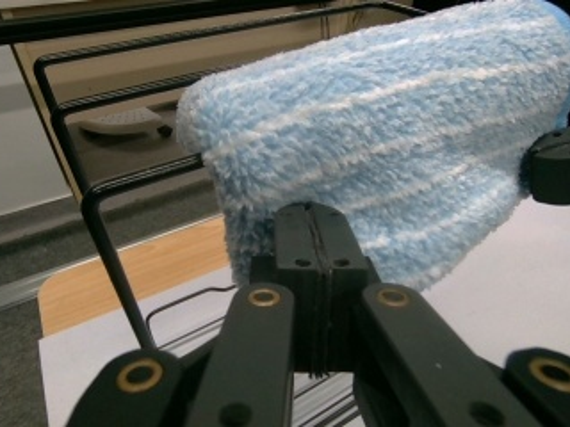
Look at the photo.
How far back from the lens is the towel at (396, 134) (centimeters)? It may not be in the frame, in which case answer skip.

12.6

